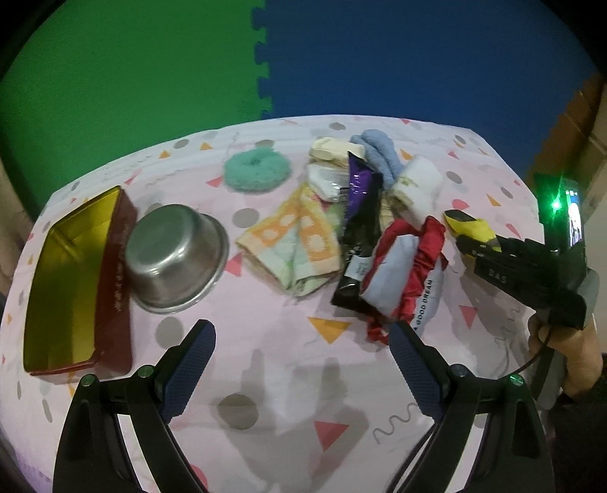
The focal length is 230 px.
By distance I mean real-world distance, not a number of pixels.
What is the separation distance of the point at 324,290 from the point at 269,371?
8.6 centimetres

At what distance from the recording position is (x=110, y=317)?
155mm

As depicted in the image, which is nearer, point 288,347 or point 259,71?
point 288,347

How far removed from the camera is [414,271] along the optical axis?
6.64 inches

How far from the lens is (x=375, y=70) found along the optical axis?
1.099 feet

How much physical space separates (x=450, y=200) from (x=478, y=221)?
75 mm

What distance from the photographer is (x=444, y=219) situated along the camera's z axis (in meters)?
0.261

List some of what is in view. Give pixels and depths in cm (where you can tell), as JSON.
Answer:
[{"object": "gold-lined red tin", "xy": [72, 284]}, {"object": "pink patterned cloth", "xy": [265, 379], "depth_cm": 16.5}, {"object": "orange-green towel", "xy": [292, 242], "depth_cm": 21.3}, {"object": "teal scrunchie", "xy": [256, 170], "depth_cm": 26.8}, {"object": "steel bowl", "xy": [175, 254], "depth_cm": 18.5}]

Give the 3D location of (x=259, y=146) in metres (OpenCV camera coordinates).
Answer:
(-0.068, -0.179, 0.341)

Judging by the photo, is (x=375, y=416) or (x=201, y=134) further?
(x=201, y=134)

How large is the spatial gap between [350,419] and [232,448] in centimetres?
9.5

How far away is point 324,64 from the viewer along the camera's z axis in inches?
12.75

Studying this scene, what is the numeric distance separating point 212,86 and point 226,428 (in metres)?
0.499

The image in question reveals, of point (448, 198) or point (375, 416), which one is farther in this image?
point (448, 198)

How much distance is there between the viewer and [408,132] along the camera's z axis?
1.267ft

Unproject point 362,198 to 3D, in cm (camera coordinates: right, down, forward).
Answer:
(5.5, -5.4, 20.3)

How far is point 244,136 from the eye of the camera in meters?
0.360

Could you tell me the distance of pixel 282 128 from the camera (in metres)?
0.372
